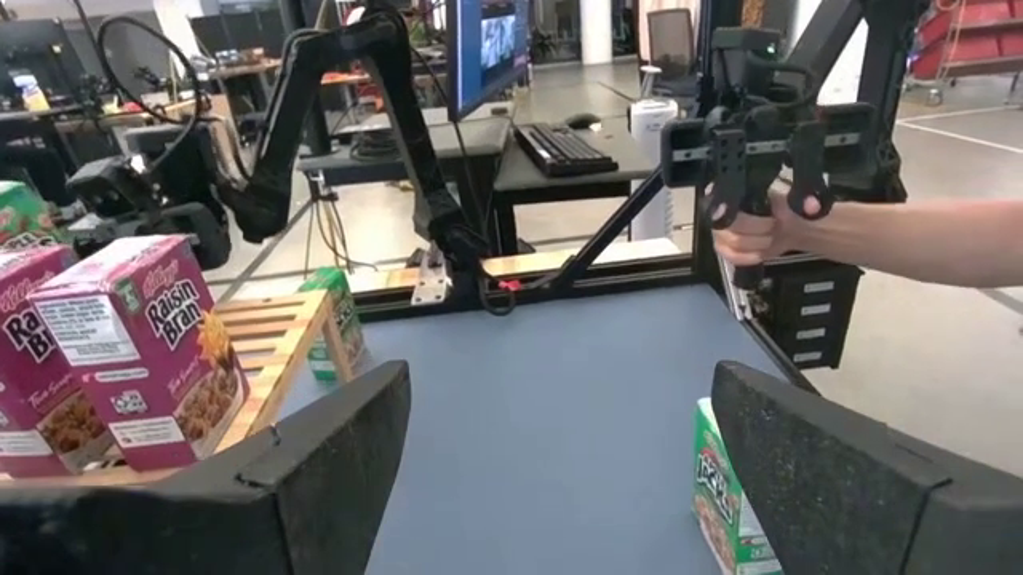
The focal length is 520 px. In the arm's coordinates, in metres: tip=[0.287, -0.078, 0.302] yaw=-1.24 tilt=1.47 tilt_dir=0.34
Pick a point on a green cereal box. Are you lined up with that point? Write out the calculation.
Green cereal box: pixel (729, 526)
Going straight down, the gripper lands: below the picture
Offset right in the picture: about 0.119 m
Offset up in the picture: about 0.160 m
Picture right, in the arm's axes = (cos(yaw), sin(yaw)) = (cos(-1.24), sin(-1.24)) = (0.325, -0.946)
Picture up, in the arm's axes = (-sin(yaw), cos(yaw)) = (0.946, 0.325)
Move = offset right * picture right + offset up * picture up = 0.119 * (0.325, -0.946) + 0.160 * (0.946, 0.325) = (0.190, -0.061) m
Goal = tip + move = (0.287, -0.078) + (0.190, -0.061) = (0.477, -0.139) m
Distance to move = sqrt(0.190^2 + (-0.061)^2) = 0.200 m
Lined up (within 0.02 m)? 0.200 >= 0.02, so no
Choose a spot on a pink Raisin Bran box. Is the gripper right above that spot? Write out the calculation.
Pink Raisin Bran box: pixel (125, 305)
Going straight down, the gripper lands: below the picture
Offset right in the picture: about -0.208 m
Offset up in the picture: about 0.136 m
Picture right, in the arm's axes = (cos(yaw), sin(yaw)) = (cos(-1.24), sin(-1.24)) = (0.325, -0.946)
Picture up, in the arm's axes = (-sin(yaw), cos(yaw)) = (0.946, 0.325)
Move = offset right * picture right + offset up * picture up = -0.208 * (0.325, -0.946) + 0.136 * (0.946, 0.325) = (0.061, 0.241) m
Goal = tip + move = (0.287, -0.078) + (0.061, 0.241) = (0.348, 0.163) m
Distance to move = sqrt(0.061^2 + 0.241^2) = 0.249 m
Lined up (within 0.02 m)? 0.249 >= 0.02, so no
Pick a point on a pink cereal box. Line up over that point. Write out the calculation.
Pink cereal box: pixel (55, 436)
Going straight down, the gripper lands: below the picture
Offset right in the picture: about -0.283 m
Offset up in the picture: about 0.136 m
Picture right, in the arm's axes = (cos(yaw), sin(yaw)) = (cos(-1.24), sin(-1.24)) = (0.325, -0.946)
Picture up, in the arm's axes = (-sin(yaw), cos(yaw)) = (0.946, 0.325)
Move = offset right * picture right + offset up * picture up = -0.283 * (0.325, -0.946) + 0.136 * (0.946, 0.325) = (0.037, 0.312) m
Goal = tip + move = (0.287, -0.078) + (0.037, 0.312) = (0.324, 0.234) m
Distance to move = sqrt(0.037^2 + 0.312^2) = 0.314 m
Already lined up (within 0.02 m)? 0.314 >= 0.02, so no
